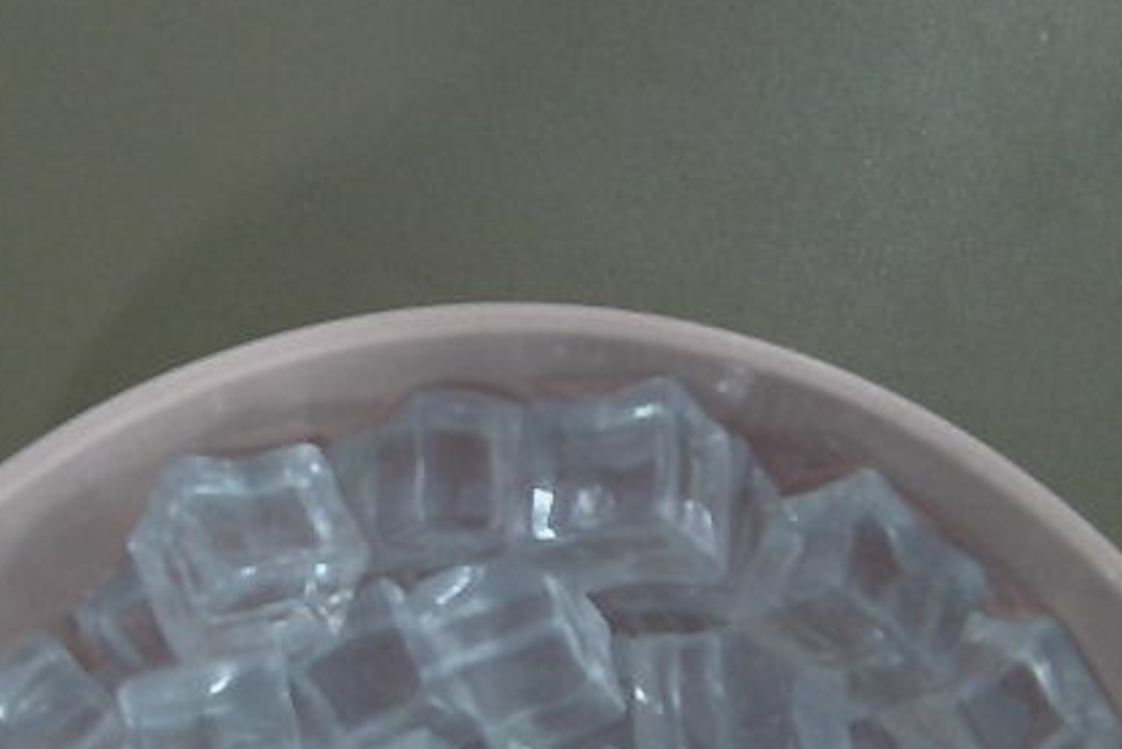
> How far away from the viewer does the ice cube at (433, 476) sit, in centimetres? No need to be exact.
17 cm
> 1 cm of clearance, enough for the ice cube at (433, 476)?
no
